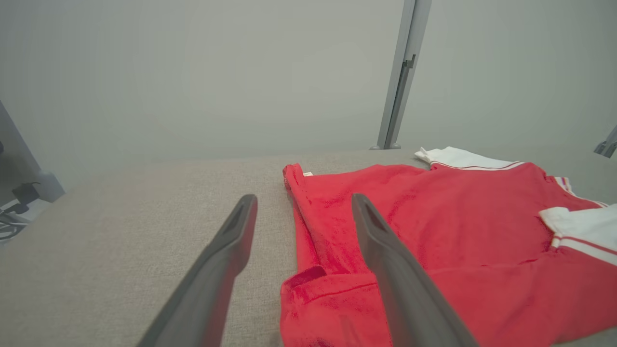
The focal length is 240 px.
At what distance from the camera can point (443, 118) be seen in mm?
759

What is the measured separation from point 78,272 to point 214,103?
0.470m

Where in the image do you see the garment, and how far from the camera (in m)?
(434, 226), 0.252 m

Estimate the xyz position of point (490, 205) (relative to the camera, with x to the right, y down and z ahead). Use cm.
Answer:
(23.2, 4.7, 29.4)

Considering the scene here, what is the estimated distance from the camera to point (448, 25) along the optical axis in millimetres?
615

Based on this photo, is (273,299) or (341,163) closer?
(273,299)

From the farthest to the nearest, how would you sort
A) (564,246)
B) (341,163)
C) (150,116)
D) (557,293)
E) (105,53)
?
1. (150,116)
2. (105,53)
3. (341,163)
4. (564,246)
5. (557,293)

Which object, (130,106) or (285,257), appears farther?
(130,106)

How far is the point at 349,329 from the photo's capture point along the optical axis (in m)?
0.152

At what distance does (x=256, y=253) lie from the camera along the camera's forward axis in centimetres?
22.9

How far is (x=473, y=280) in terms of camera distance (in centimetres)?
19.3

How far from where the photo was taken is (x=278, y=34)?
1.810 feet

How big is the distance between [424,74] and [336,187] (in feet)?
1.871

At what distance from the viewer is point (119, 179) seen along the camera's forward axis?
1.197 ft

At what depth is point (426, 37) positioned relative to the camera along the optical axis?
2.055 ft

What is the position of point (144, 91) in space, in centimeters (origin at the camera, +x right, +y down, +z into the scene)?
(-39.3, -18.3, 55.5)

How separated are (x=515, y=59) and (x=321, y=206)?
81.8 cm

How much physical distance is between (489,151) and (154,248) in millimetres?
571
